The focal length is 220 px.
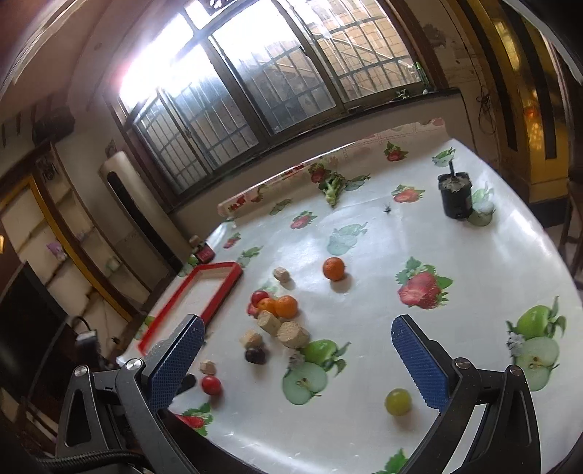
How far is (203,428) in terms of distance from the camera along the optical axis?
0.726ft

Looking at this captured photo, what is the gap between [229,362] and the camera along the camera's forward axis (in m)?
0.312

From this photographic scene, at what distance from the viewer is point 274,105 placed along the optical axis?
1.422 meters

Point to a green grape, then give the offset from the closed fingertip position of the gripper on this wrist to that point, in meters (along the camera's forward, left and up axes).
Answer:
(398, 401), offset (0.020, -0.088, -0.095)

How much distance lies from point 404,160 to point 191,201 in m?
1.991

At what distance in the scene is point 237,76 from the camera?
4.171 feet

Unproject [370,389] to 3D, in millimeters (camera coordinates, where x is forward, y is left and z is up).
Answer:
(193, -76, -143)

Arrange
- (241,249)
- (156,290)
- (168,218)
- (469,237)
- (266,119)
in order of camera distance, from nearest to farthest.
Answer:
(469,237) → (241,249) → (266,119) → (156,290) → (168,218)

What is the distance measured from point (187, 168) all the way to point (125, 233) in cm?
97.9

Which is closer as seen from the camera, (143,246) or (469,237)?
(469,237)

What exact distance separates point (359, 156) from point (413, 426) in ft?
2.322

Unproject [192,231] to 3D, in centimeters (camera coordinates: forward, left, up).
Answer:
(223.8, 112.7, 21.5)

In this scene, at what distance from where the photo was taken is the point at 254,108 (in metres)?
1.402

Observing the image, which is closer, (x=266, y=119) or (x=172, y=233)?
(x=266, y=119)

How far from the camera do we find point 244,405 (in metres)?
0.238

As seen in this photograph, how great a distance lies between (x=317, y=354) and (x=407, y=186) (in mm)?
411

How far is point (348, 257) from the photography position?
377 mm

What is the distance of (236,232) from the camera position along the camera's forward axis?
75.9 centimetres
